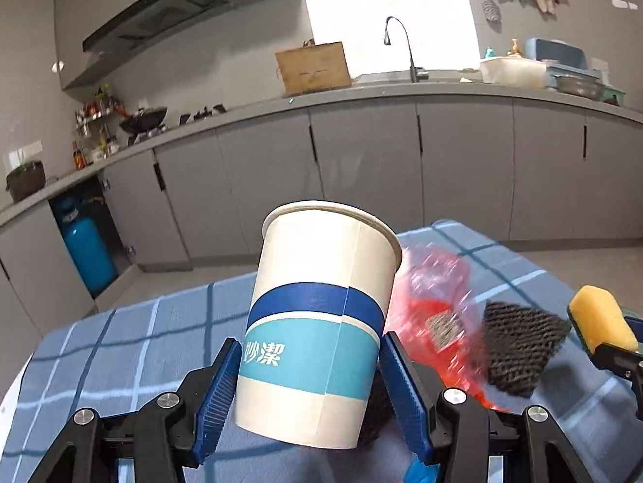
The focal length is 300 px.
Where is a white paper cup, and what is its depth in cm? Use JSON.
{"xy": [321, 331], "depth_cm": 9.5}
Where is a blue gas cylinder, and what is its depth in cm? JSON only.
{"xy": [87, 248], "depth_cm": 144.2}
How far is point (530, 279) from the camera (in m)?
0.356
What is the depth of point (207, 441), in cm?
6.7
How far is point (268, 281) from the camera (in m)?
0.109
